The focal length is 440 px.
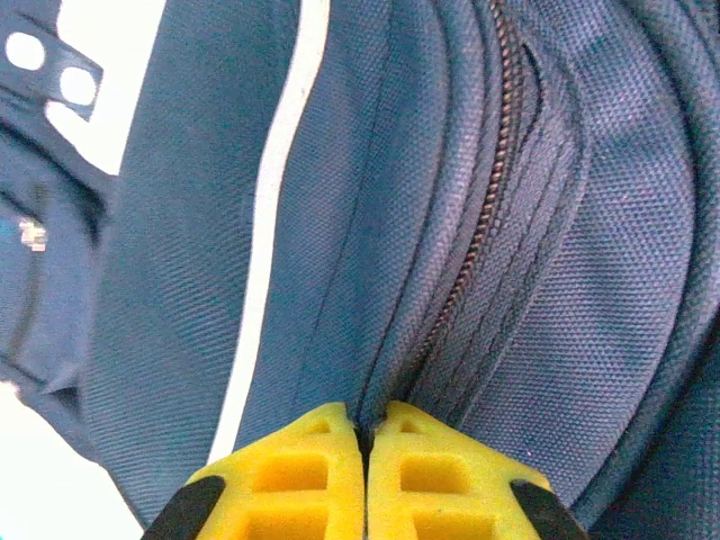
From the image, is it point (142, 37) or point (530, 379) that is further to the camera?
point (142, 37)

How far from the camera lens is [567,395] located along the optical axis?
0.096m

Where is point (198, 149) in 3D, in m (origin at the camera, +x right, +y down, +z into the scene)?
(-0.054, -0.040, 0.146)

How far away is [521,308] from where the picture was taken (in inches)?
3.75

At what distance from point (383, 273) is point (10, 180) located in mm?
212

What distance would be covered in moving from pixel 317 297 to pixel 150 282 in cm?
8.3

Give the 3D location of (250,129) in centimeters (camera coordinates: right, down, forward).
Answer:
(-3.3, -4.2, 13.1)

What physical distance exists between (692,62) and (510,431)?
0.283ft

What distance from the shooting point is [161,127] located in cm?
15.7

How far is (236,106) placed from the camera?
135mm

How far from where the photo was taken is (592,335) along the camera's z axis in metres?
0.094

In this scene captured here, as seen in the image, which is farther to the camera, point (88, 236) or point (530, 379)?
point (88, 236)

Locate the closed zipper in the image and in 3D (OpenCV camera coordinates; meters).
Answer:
(484,214), at (0.025, -0.011, 0.089)

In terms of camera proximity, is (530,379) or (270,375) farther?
(270,375)

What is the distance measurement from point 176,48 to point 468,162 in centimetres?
12.0

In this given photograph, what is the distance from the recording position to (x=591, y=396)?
0.094 metres

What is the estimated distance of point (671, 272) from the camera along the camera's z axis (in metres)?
0.088

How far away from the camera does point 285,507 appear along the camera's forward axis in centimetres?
5.8
